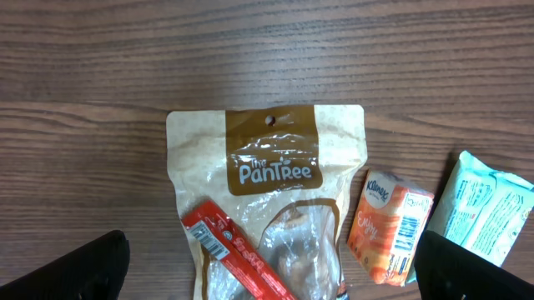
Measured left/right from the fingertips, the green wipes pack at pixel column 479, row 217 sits 18 centimetres to the right.
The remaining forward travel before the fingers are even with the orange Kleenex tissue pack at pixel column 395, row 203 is 8 centimetres.
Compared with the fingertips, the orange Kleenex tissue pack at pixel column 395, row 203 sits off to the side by 9 centimetres to the right.
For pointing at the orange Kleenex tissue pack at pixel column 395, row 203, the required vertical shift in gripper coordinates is down.
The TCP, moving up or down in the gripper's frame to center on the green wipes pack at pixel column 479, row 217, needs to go 8 centimetres down.
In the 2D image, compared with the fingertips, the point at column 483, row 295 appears lower.
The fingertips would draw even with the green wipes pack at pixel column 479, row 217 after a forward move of 11 centimetres.
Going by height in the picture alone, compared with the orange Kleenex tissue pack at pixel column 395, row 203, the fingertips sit lower.
